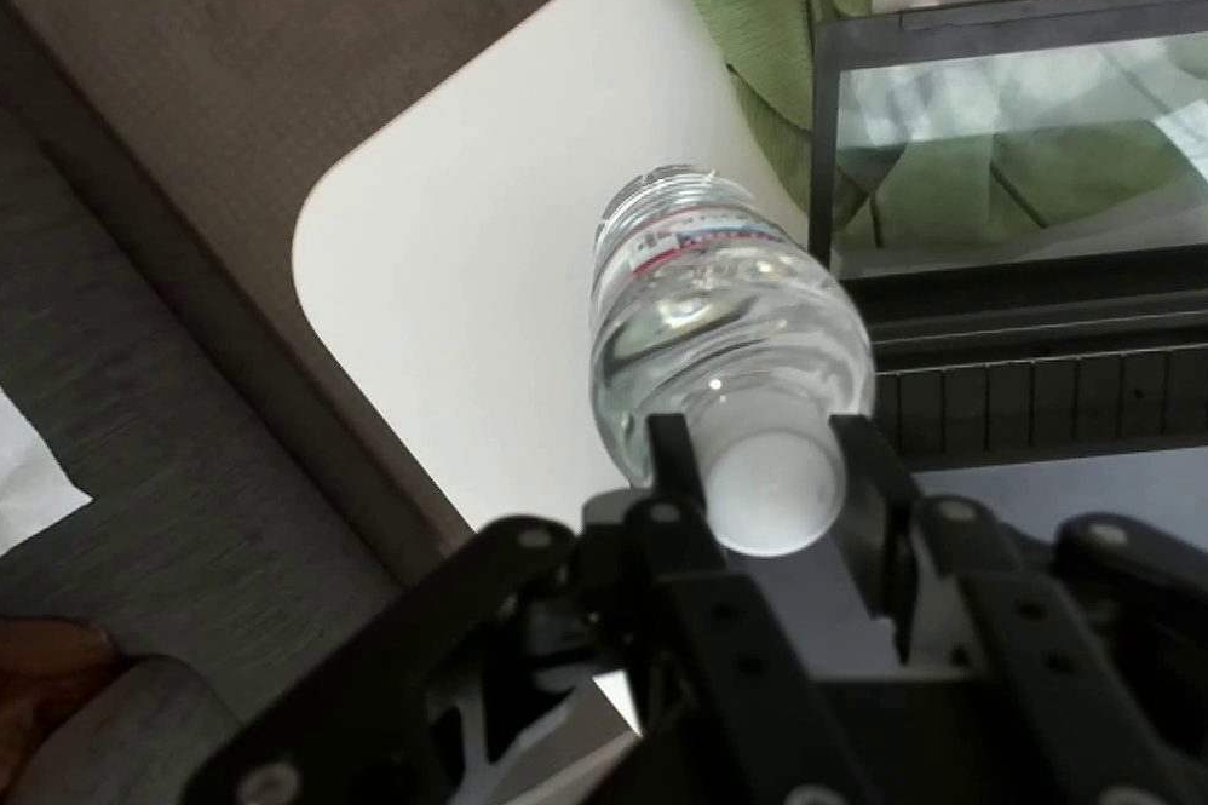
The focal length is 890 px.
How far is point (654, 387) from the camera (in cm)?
18.0
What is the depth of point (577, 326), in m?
0.56
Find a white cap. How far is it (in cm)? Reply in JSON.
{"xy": [774, 479], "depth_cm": 15.5}
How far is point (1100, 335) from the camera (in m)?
0.50
